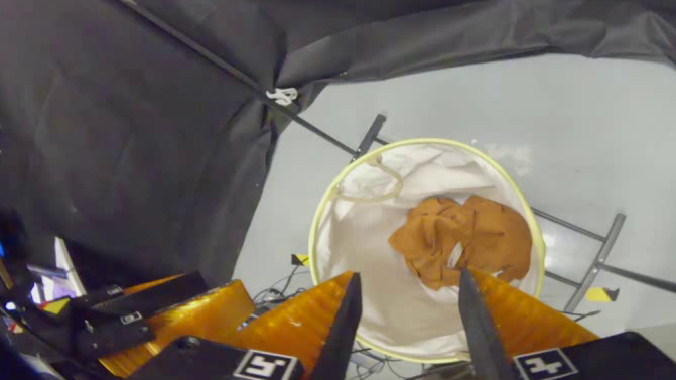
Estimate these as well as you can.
Give me the direct distance from the spot at x=163, y=40 to the spot at x=382, y=80. (in centimetres)
86.1

The spot at x=240, y=20 vs the spot at x=382, y=80: is the first one farther from the camera? (yes/no)
No.

depth from camera for the spot at x=163, y=40
(in centimetres)
86.7

How far into the scene is the spot at x=625, y=206, counting from the camera (centimetres)?
66.4

